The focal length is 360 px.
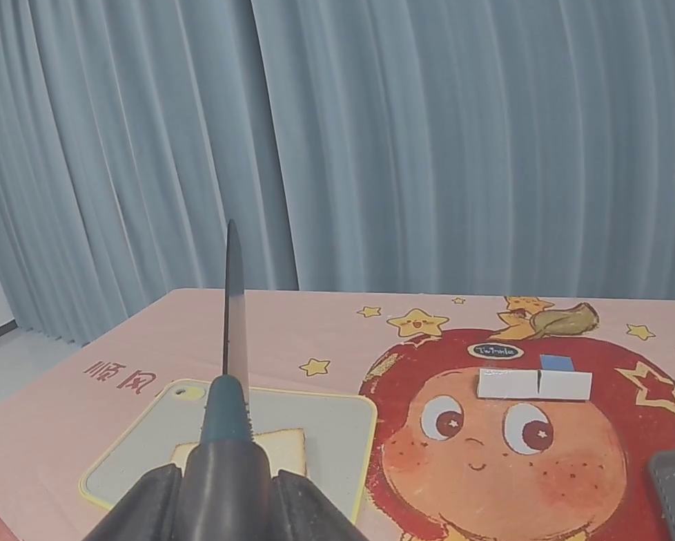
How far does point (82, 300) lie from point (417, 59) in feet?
6.914

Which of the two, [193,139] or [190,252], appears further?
[190,252]

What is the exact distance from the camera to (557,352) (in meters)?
0.413

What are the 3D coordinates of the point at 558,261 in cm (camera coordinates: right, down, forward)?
(59.9, -2.9, 94.2)

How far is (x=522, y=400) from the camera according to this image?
1.137ft

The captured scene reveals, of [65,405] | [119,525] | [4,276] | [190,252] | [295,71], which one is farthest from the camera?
[4,276]

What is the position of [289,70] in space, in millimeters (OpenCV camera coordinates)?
(-113, -584, 975)

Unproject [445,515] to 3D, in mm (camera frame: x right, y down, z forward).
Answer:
(90, 176, 238)

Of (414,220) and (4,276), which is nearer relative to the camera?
(414,220)

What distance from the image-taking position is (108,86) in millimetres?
1211

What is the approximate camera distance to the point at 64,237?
163.9 centimetres

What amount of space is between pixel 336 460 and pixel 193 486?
25.9 cm

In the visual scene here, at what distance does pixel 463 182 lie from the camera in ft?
3.162

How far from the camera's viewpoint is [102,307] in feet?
5.720

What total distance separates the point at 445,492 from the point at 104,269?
1.887m

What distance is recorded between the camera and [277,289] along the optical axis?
122.6 centimetres

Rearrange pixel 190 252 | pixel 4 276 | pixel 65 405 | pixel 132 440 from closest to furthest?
pixel 132 440, pixel 65 405, pixel 190 252, pixel 4 276

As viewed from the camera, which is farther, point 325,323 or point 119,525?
point 325,323

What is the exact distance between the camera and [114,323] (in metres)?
1.742

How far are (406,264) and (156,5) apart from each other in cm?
124.8

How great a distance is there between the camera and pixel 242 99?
40.23 inches

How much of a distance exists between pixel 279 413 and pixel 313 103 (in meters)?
0.924

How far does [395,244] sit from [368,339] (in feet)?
2.216
